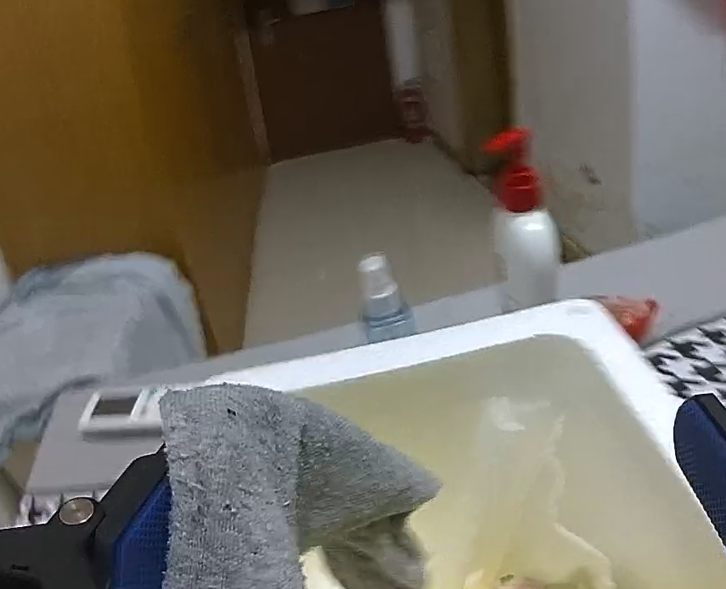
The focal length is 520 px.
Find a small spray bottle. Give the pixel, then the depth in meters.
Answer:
[382, 297], 0.360 meters

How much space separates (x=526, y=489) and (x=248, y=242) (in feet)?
7.617

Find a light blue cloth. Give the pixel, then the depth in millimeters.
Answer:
(70, 335), 1076 millimeters

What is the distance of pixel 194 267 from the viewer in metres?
1.458

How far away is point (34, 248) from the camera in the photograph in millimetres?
1292

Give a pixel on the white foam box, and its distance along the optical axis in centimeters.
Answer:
(631, 369), 16.9 centimeters

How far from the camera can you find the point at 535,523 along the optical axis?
19.8cm

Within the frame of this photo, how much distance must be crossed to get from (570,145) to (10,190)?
1786mm

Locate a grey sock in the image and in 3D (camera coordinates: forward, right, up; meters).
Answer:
(249,556), at (0.085, -0.022, -0.047)

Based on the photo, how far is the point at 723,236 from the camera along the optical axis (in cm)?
50.8

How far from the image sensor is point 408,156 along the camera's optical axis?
3.382 meters

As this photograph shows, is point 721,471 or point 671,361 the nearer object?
point 721,471

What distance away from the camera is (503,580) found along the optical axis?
0.689ft

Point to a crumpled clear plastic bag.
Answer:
(520, 496)

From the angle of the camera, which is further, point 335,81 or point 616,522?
point 335,81

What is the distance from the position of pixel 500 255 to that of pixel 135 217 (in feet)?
3.926

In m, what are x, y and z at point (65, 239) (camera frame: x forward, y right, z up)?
(1.296, -0.843, 0.130)

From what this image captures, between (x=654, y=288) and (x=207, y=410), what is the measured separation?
0.480 m

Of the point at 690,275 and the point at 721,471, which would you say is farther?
the point at 690,275

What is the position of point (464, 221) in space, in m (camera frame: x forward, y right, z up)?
(2.421, 0.479, 0.345)

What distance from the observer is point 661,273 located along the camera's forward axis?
0.478 meters

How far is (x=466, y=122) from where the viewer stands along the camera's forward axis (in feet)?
8.962
